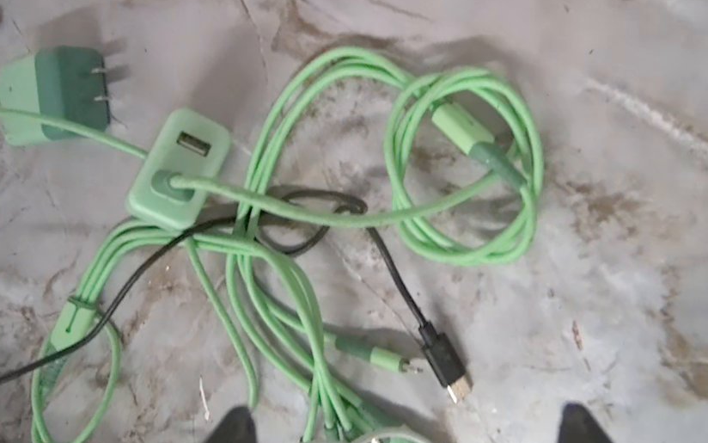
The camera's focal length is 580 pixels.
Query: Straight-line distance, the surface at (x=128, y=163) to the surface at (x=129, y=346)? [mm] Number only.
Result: 86
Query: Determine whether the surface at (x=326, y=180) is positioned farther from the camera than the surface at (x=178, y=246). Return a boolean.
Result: false
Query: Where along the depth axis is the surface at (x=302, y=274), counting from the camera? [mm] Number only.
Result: 246
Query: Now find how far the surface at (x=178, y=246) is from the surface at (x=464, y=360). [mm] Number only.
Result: 146
